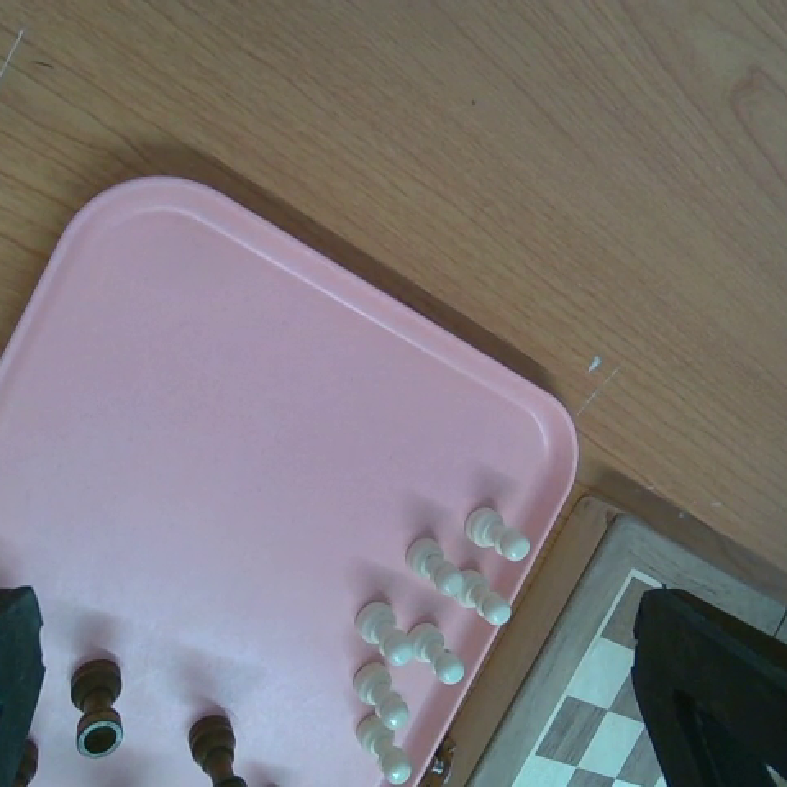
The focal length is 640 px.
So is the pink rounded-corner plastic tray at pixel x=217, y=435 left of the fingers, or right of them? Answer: Left.
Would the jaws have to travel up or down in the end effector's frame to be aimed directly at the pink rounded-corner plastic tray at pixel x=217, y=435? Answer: Down.
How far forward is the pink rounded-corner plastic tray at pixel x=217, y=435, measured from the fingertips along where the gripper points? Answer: Around 4.9 inches.
